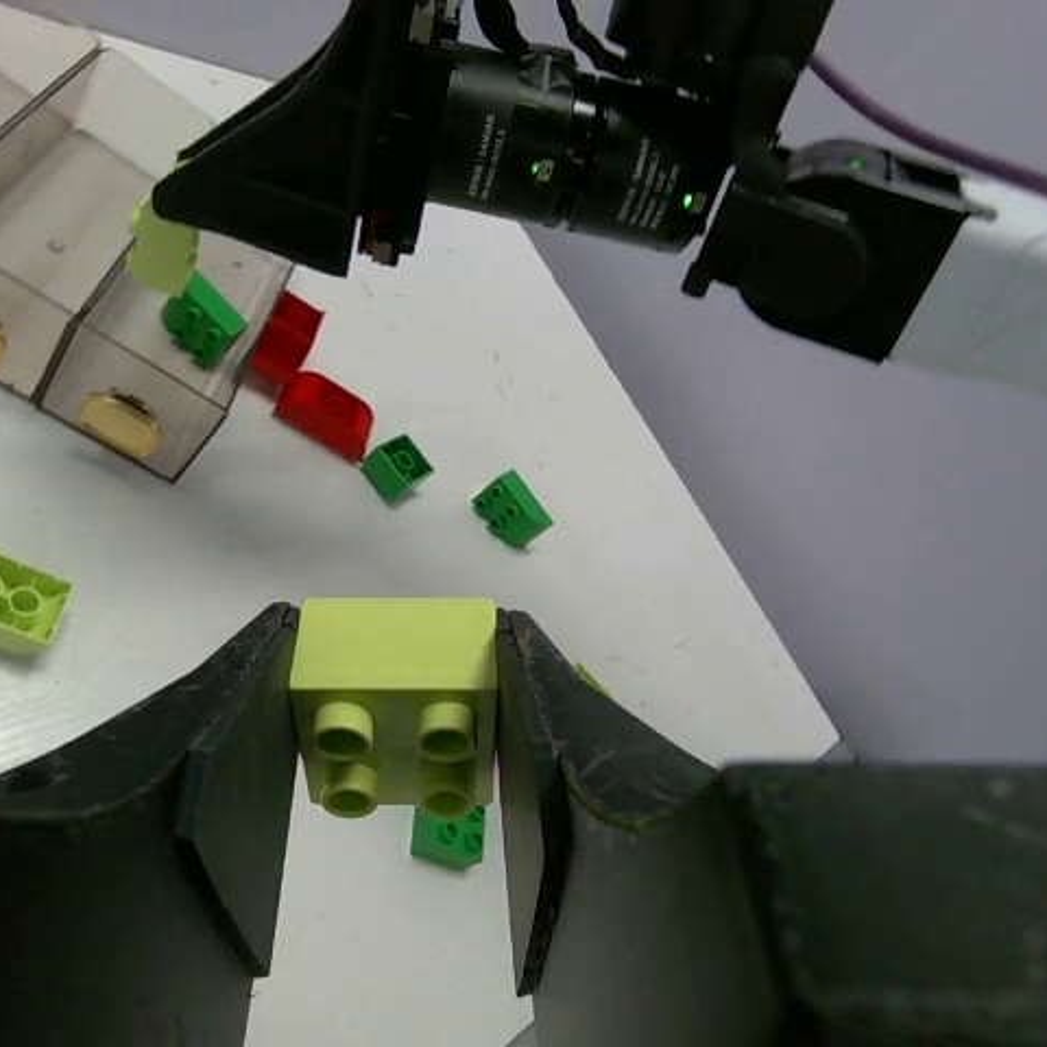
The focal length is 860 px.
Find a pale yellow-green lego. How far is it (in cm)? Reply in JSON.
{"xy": [391, 675], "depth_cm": 12.8}
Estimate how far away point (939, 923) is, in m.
0.030
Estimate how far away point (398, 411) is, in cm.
59.8
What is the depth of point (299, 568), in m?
0.476
